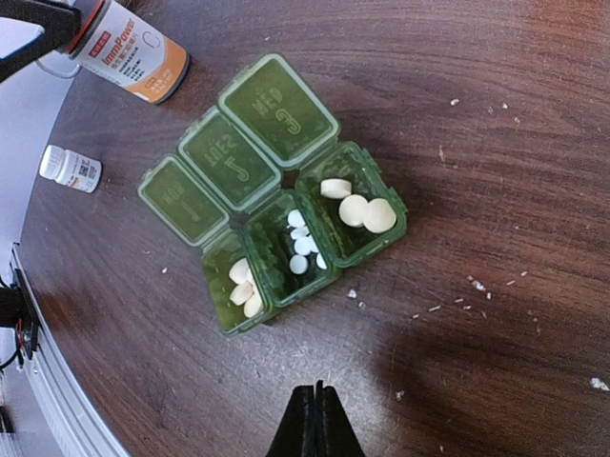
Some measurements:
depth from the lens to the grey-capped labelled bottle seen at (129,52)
17.8 cm
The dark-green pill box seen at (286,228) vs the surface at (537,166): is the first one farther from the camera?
yes
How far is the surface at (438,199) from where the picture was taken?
11.6 cm
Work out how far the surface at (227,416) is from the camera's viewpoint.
14.2 cm
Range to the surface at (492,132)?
11.0 cm
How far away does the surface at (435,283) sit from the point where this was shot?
11.1 cm
